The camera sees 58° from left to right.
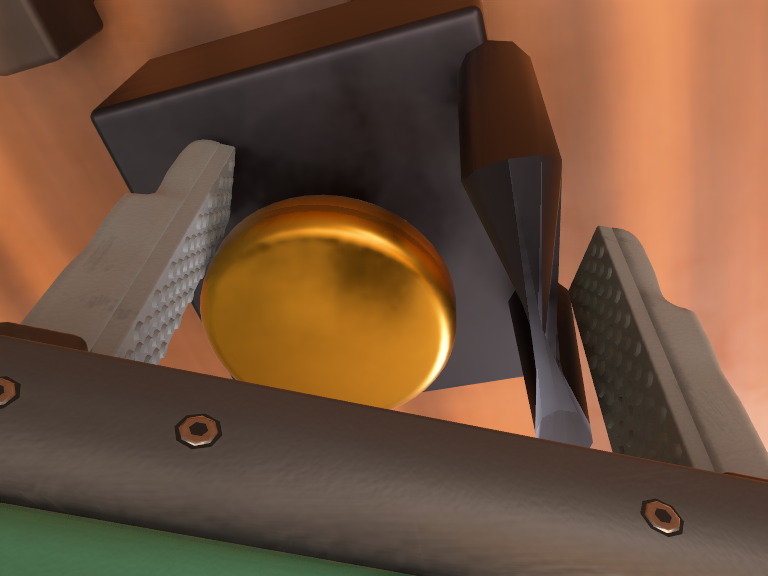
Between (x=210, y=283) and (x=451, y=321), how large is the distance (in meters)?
0.051

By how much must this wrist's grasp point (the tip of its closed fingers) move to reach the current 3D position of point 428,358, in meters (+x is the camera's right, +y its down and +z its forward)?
(0.003, 0.031, -0.014)

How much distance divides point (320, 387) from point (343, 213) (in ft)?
0.144

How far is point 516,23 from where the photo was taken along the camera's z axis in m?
0.175

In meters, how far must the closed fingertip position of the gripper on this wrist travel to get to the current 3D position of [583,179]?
0.064

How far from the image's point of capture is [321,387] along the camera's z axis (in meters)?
0.158

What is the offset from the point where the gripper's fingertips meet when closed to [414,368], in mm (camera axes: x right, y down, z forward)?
(0, 33, -12)

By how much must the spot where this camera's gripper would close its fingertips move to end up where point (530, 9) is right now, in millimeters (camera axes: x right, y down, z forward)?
(30, -54, 9)

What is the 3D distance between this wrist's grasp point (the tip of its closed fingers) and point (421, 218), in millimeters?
3

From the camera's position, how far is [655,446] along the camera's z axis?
0.114m

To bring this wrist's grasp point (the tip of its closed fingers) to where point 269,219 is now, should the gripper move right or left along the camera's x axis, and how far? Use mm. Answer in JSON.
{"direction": "left", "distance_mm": 29}

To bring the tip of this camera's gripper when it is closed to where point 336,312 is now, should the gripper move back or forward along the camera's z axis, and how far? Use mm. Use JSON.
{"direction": "back", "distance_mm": 19}

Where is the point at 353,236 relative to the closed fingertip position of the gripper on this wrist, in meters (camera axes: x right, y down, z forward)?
(-0.012, 0.006, -0.030)

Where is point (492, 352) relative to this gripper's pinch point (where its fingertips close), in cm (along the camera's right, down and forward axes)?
(2.3, 3.3, 2.3)

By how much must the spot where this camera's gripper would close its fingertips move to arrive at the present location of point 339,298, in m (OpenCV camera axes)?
(-0.015, 0.018, -0.022)

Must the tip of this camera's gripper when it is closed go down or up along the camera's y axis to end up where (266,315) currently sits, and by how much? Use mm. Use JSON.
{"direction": "down", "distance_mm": 21}

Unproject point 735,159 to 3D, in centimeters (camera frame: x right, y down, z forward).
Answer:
(9.7, -3.6, 19.2)

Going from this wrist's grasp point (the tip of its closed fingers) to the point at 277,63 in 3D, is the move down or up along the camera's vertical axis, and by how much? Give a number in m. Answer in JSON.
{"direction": "up", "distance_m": 0.032}

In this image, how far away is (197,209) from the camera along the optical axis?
0.429 feet

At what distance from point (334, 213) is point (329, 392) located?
0.045m
